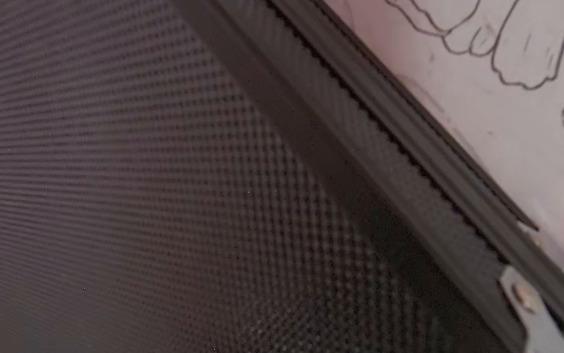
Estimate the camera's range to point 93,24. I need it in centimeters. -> 9.8 cm or so.
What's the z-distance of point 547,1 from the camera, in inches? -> Looks like 3.4 in.
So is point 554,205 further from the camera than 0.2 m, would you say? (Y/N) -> N.
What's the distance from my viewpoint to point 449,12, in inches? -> Roughly 4.0 in from the viewpoint.
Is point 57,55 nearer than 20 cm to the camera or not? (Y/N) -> Y.
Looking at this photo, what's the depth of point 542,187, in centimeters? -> Estimated at 9.2 cm.
